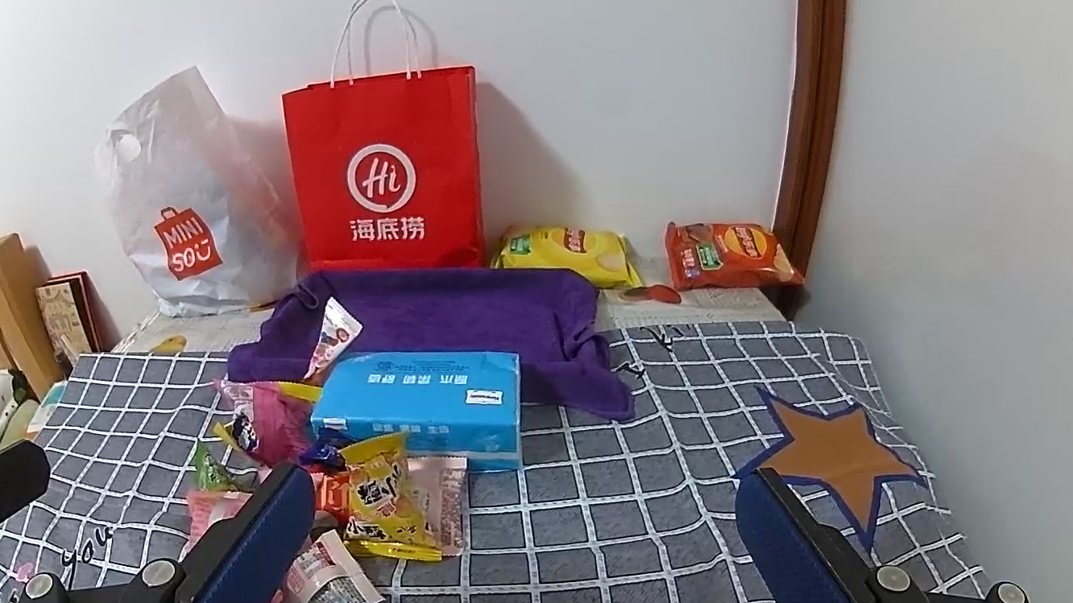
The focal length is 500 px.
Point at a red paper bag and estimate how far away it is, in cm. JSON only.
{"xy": [384, 154], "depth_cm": 53.1}
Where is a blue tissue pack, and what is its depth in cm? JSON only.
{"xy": [456, 402], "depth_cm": 35.2}
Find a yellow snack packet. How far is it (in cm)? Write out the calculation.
Pixel: (598, 256)
Edges: (503, 240), (630, 265)
Size in pixels = sqrt((630 - 503)**2 + (265 - 240)**2) = 129 px
Real size ~ 16.8 cm
Distance = focal length * real size / size in pixels = 500 * 16.8 / 129 = 65.1 cm
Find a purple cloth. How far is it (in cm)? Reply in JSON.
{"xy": [536, 314], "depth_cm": 55.6}
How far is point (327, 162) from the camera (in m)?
0.533
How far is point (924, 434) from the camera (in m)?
0.419
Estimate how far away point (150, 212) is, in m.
0.492
